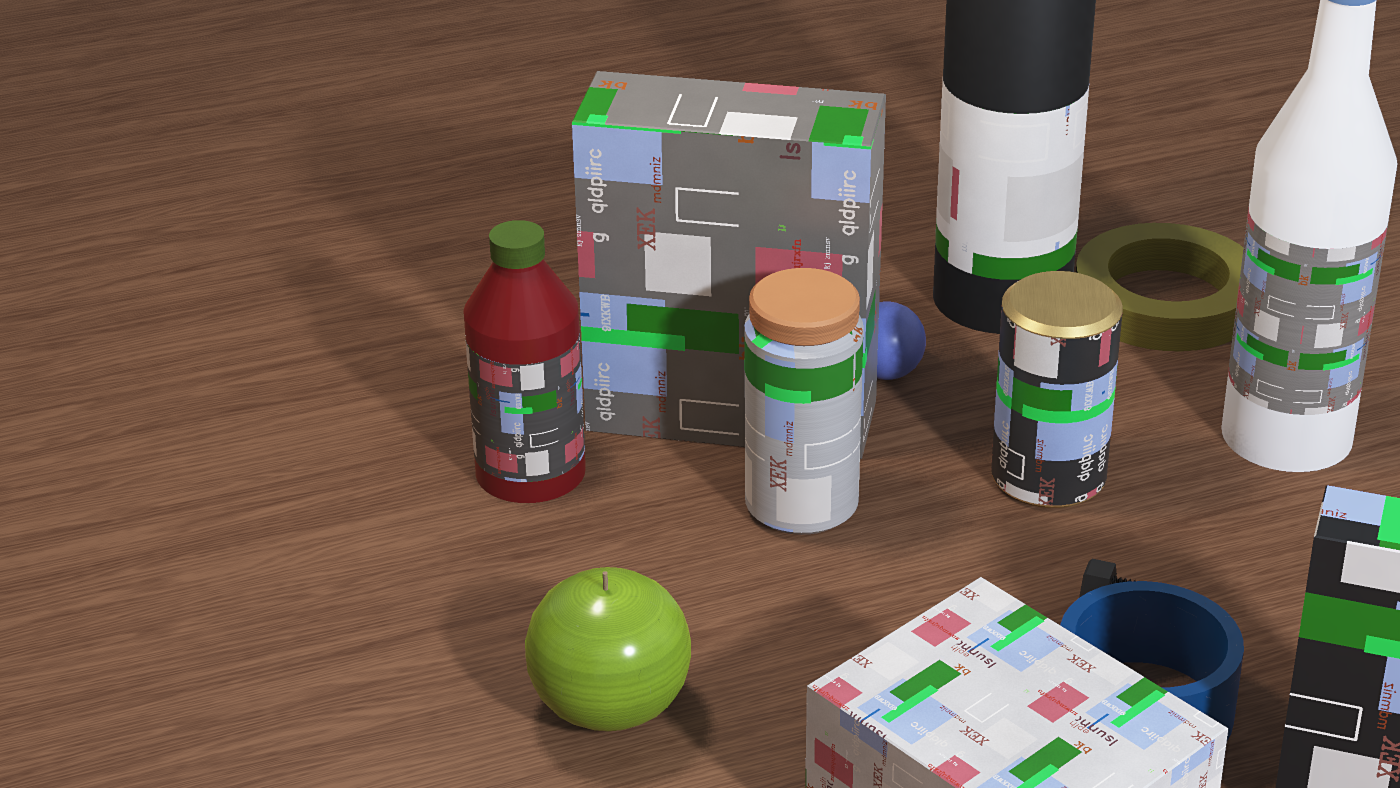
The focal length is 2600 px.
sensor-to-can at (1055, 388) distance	5 feet
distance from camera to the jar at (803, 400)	5 feet
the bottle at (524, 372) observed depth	5 feet
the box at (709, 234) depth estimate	5 feet
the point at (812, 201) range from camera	5 feet
